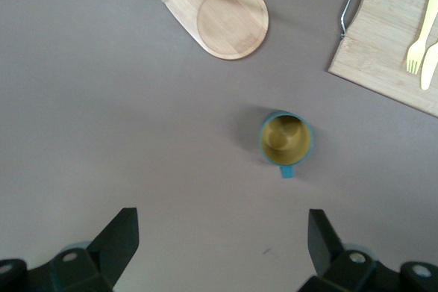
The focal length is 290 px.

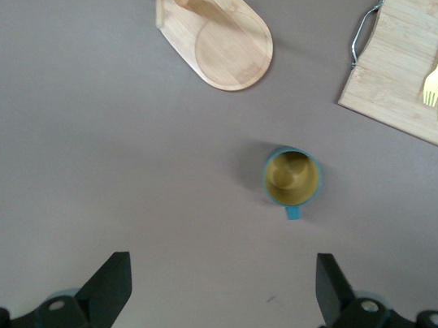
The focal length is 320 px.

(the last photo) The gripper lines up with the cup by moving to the right.
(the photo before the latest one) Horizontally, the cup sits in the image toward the right.
